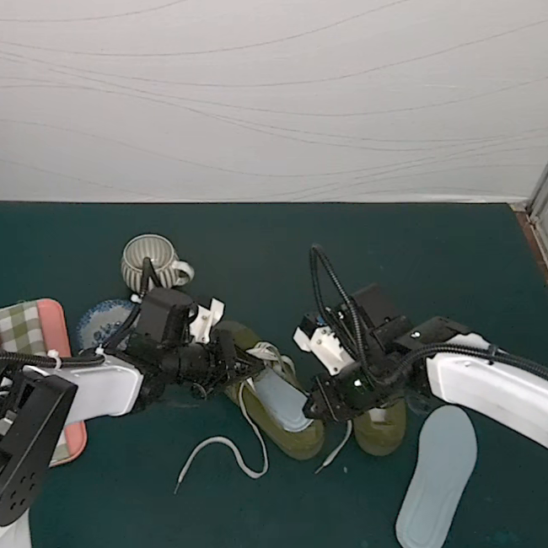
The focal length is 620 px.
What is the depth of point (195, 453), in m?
0.907
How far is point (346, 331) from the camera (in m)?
0.747
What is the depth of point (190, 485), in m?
0.889
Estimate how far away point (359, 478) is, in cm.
90.0
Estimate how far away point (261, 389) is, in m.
0.919
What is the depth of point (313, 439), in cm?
87.2
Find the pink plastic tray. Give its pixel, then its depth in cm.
(54, 316), 106.3 cm
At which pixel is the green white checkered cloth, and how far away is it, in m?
(21, 330), 1.037 m
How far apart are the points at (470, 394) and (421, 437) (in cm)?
35.6
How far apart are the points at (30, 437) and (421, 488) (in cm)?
60.0
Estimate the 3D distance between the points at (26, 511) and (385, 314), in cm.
43.7
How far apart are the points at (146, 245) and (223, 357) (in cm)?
35.9
